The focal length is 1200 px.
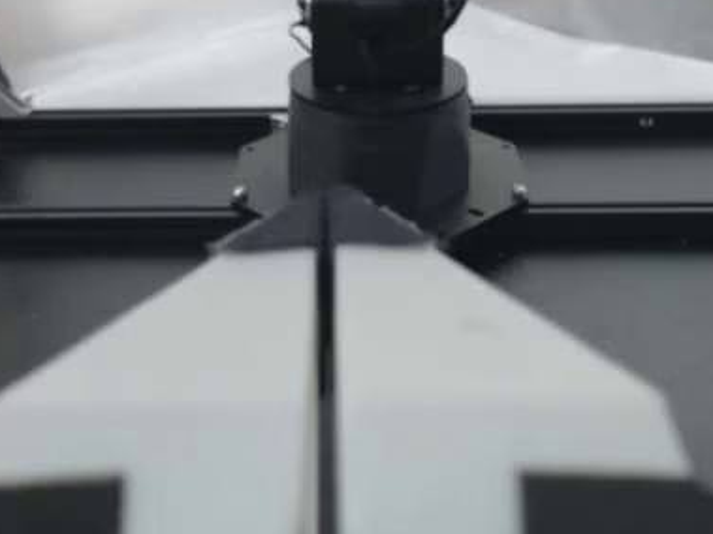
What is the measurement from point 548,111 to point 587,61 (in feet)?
0.687

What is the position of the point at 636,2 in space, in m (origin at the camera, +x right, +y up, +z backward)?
(0.275, 0.259, -1.179)

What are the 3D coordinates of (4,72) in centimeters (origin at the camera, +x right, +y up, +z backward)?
(-30.5, 16.9, -102.7)

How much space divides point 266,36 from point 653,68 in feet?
1.220

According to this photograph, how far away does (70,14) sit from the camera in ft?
3.471

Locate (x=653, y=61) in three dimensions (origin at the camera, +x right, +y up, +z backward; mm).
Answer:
(285, 198, -1156)

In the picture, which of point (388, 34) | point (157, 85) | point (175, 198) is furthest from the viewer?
point (157, 85)

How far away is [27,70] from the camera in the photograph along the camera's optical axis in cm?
105.2

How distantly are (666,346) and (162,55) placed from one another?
0.621 m

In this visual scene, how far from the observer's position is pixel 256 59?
1118 millimetres

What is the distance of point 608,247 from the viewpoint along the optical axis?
793 millimetres

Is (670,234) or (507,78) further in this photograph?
(507,78)

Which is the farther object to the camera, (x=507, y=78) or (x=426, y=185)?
(x=507, y=78)

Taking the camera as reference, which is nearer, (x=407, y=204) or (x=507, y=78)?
(x=407, y=204)

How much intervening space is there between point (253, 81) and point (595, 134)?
30.8 cm

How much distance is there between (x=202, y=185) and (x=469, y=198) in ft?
0.679

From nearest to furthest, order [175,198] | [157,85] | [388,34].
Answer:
1. [388,34]
2. [175,198]
3. [157,85]

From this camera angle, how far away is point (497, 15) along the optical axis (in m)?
1.257

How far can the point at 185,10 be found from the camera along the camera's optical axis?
1.125m

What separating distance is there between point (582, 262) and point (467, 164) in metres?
0.110

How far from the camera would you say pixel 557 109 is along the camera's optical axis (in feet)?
3.186

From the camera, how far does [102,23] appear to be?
1.081m

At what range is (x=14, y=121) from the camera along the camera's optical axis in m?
0.987
